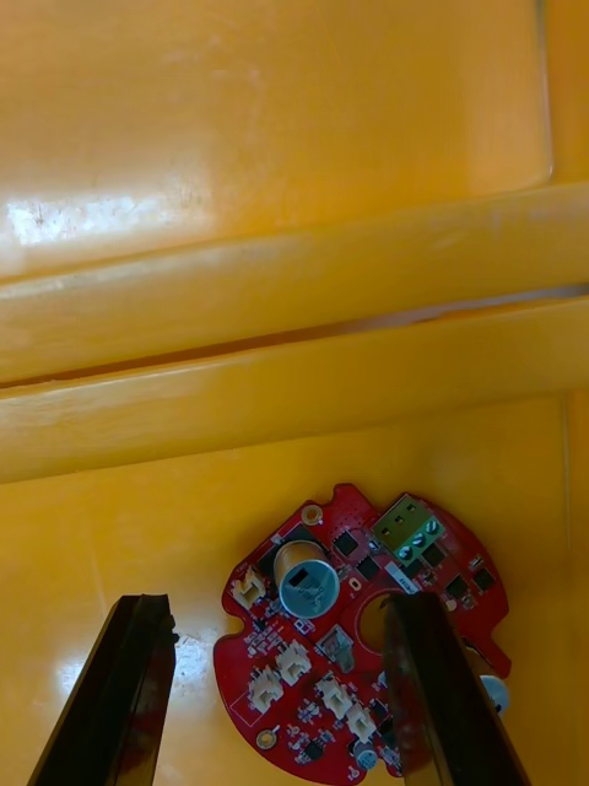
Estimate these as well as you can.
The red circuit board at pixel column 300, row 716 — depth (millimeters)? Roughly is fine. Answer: About 142 mm.
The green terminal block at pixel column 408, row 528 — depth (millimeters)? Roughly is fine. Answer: About 136 mm.
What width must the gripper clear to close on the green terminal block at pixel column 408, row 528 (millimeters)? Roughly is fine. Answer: About 16 mm.
